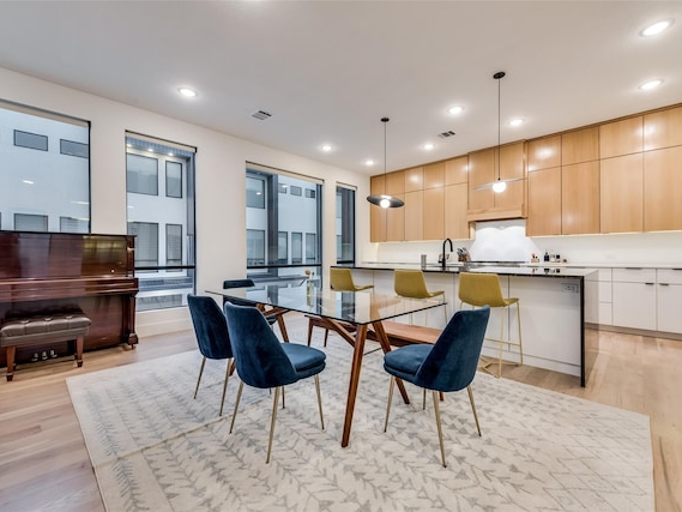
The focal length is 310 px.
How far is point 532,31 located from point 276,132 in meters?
3.45

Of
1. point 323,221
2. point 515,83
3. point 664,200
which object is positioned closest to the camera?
point 515,83

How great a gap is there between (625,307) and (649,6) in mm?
3484

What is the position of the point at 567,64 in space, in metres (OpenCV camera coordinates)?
(2.21, -1.86, 2.93)

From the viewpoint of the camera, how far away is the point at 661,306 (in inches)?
148

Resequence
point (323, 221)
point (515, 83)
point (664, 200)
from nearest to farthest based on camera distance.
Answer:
point (515, 83) → point (664, 200) → point (323, 221)

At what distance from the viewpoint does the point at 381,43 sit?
2709 mm

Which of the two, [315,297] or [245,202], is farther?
[245,202]

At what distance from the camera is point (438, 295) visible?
3.45 metres

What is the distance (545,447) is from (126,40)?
4.36 metres

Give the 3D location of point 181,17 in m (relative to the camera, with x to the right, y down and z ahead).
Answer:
(-1.24, -1.86, 2.44)

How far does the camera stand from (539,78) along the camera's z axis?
126 inches

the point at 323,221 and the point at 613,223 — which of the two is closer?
the point at 613,223

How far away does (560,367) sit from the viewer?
2.82 meters

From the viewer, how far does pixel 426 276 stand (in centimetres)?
380

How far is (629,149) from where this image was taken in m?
4.11

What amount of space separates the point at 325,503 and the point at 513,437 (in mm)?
1207

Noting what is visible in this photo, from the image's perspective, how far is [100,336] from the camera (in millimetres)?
3605

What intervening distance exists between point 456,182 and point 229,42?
452cm

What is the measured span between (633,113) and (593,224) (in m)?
1.52

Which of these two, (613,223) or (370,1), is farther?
(613,223)

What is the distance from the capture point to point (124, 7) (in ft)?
7.76

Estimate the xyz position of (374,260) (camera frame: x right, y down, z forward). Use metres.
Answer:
(0.83, 0.12, 7.54)
